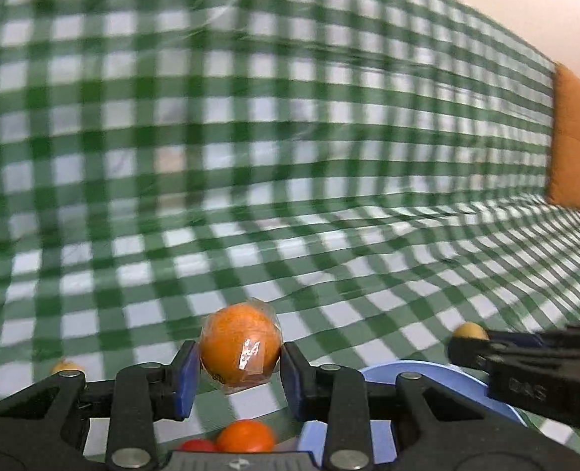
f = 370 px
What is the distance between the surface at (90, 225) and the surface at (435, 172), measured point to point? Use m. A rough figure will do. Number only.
0.58
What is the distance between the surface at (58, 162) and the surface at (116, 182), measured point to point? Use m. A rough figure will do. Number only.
0.07
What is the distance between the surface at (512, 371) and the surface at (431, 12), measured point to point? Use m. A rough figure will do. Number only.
0.66
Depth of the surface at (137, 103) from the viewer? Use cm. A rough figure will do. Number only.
38
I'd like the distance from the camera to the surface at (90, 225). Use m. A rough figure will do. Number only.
0.39
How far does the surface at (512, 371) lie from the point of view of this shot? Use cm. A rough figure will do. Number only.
14
